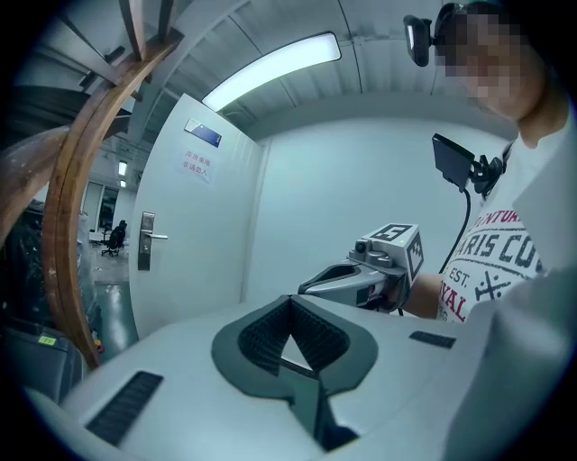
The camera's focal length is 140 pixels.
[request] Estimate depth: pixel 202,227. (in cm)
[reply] 87.2 cm
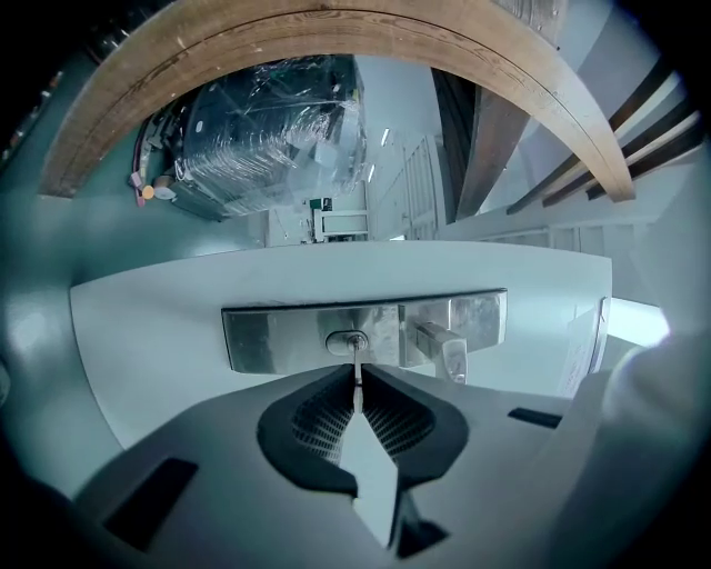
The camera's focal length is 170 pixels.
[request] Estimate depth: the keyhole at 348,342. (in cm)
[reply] 15.5 cm
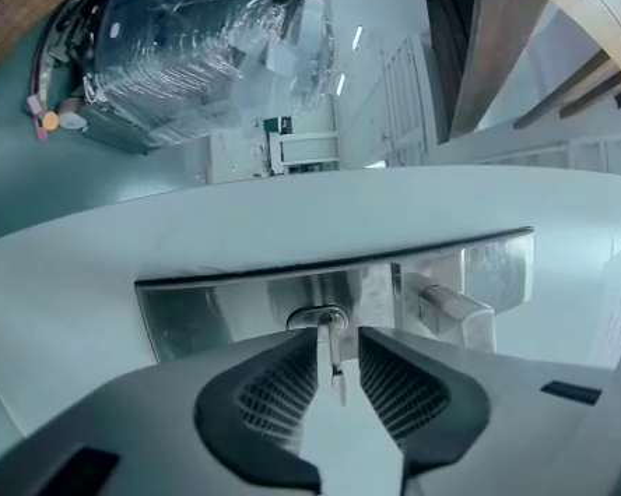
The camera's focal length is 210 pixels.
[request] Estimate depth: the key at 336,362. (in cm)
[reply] 14.1 cm
